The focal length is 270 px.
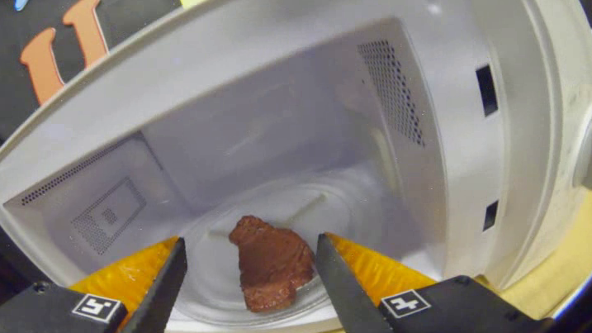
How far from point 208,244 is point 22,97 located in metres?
0.652

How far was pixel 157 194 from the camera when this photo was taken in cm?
33.5

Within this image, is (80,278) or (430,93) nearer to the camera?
(430,93)

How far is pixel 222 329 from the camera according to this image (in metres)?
0.169

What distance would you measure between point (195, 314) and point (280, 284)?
82 mm

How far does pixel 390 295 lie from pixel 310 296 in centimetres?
10.8

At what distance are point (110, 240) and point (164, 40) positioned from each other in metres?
0.247

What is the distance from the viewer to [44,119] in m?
0.076

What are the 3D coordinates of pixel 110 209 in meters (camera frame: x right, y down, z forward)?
(-0.198, 0.060, 0.236)

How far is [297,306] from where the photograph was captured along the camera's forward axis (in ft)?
0.581

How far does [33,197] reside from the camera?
0.127 m

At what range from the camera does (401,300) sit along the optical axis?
0.081 metres

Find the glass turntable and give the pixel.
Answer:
[220,295]

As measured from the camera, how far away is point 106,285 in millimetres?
80

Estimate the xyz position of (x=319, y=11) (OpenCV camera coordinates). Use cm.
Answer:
(1.0, -5.5, 7.1)

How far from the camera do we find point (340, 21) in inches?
2.92

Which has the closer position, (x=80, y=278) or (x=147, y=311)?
(x=147, y=311)

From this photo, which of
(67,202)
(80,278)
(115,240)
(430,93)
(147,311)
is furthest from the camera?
(115,240)
